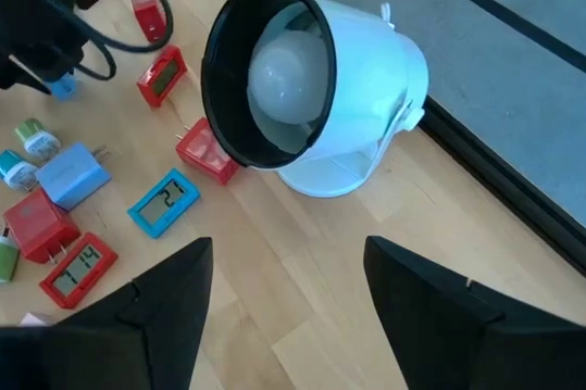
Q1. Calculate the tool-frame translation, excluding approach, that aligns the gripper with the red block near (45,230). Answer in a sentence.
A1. The gripper should go 20.9 centimetres left and 9.1 centimetres down.

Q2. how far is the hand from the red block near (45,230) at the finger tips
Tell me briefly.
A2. 30.0 centimetres.

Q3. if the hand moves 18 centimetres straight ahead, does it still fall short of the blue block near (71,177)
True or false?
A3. true

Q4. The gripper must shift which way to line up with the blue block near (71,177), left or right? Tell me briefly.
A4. Easy: left.

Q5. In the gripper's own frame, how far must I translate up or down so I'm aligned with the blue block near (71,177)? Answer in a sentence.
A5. Move 5.1 centimetres down.

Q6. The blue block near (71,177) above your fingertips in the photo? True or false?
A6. True.

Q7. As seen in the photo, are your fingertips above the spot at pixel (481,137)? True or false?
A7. False.

